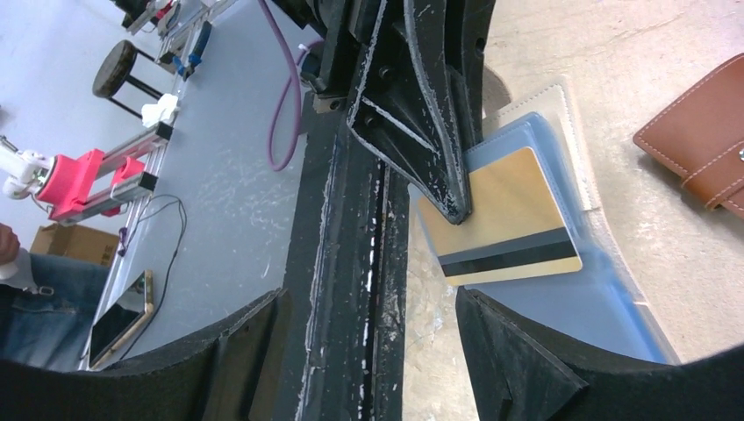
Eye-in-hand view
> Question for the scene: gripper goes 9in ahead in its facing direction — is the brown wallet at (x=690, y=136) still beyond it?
No
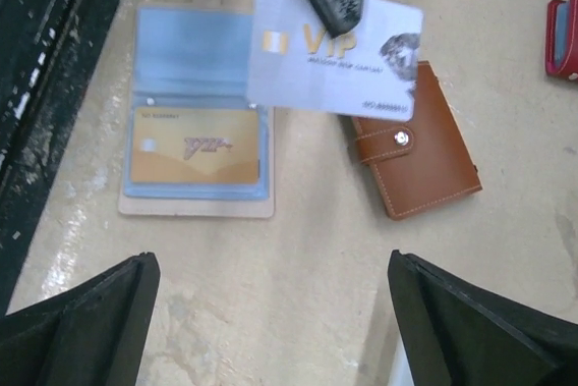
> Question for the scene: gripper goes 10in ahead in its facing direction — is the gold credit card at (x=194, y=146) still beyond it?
No
